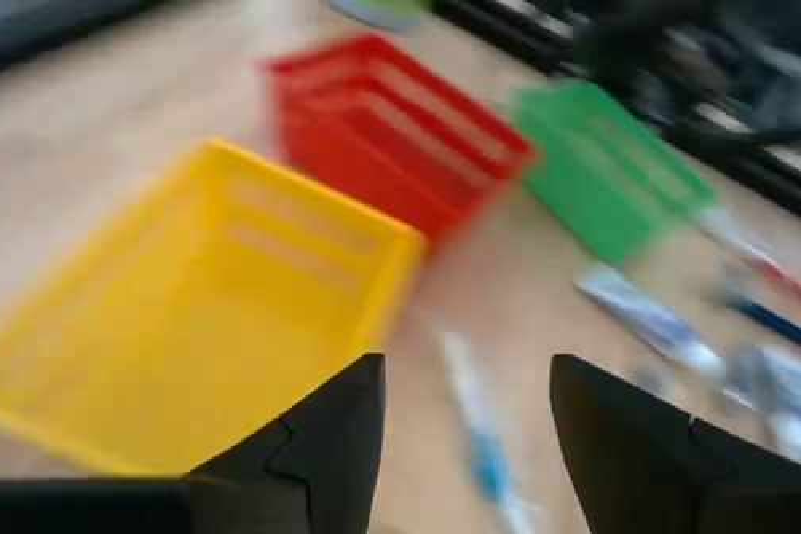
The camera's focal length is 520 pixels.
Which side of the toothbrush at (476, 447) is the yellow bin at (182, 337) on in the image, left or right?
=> Left.
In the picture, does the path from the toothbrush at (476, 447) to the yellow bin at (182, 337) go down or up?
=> Up.
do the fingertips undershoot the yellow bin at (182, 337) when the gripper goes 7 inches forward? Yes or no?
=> No.
